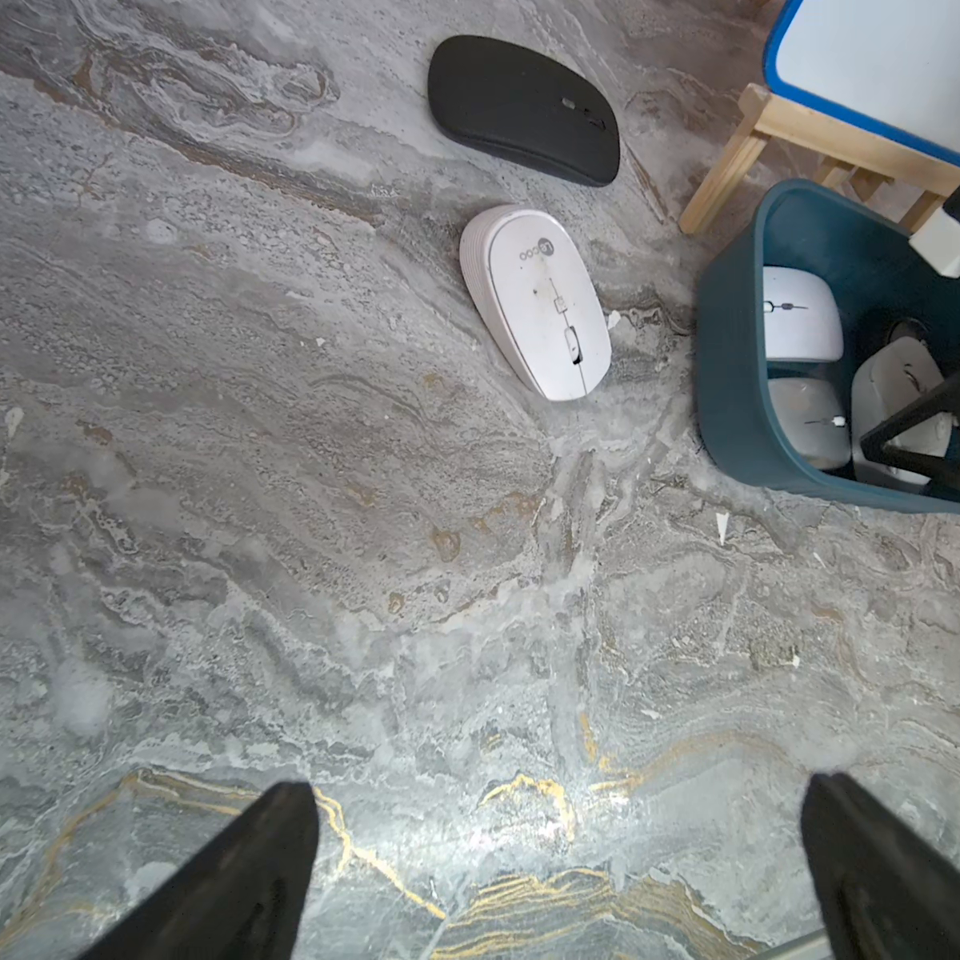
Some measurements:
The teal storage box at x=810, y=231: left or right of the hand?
The answer is right.

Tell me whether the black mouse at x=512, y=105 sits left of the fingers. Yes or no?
yes

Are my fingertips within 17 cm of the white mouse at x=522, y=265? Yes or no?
no

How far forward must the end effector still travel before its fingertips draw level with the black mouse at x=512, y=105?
27.0 cm.

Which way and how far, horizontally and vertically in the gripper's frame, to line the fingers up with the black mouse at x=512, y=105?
You'd move 2.5 cm to the left and 12.8 cm up.

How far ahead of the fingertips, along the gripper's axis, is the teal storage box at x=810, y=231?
Still 30.0 cm.

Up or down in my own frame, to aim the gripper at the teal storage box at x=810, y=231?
The gripper should go up.

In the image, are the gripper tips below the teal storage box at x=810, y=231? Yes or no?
Yes.

